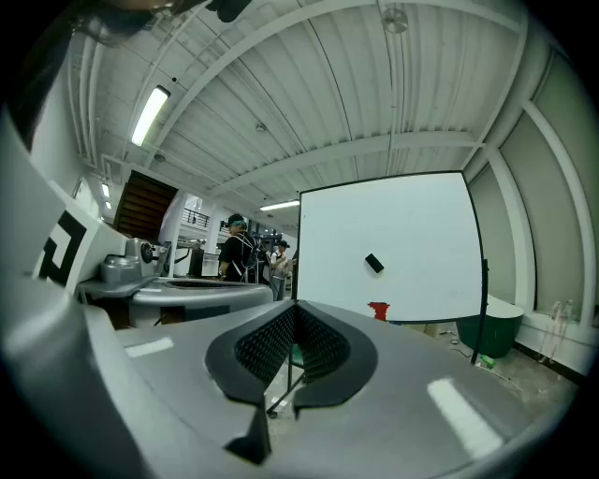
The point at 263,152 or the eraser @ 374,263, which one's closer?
eraser @ 374,263
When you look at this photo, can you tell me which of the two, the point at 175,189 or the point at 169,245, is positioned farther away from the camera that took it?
point at 175,189
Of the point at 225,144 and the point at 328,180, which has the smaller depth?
point at 225,144
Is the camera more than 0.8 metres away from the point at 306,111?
yep
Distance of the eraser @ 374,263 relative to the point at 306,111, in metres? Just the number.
1.66
